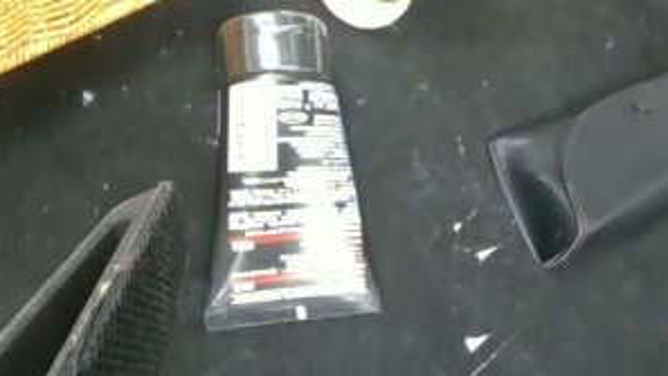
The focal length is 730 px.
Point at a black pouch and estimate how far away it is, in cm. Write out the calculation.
Location: (599, 167)
Edges: (611, 97), (665, 208)
Size in pixels = sqrt((665 - 611)^2 + (208 - 97)^2) = 123 px
Actual size ≈ 6.6 cm
Depth = focal length * actual size / size in pixels = 730 * 6.6 / 123 = 39.2 cm
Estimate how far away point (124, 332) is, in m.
0.094
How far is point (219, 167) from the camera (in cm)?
30.9
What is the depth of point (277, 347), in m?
0.301
